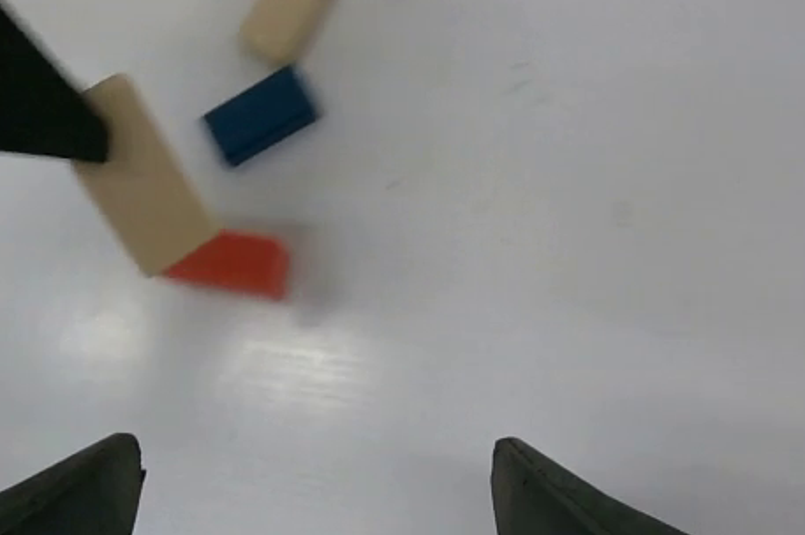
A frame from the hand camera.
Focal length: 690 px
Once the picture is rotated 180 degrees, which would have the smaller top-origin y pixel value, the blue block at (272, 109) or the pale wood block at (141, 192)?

the pale wood block

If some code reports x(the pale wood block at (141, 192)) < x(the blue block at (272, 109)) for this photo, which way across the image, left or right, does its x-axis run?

right

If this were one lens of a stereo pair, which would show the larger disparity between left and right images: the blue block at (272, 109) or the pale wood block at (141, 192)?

the pale wood block

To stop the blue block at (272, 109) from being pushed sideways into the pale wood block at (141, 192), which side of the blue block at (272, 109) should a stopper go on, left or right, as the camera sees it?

left

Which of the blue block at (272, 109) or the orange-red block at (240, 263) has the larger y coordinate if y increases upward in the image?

the blue block

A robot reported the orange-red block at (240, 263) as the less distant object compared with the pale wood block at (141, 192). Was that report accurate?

no

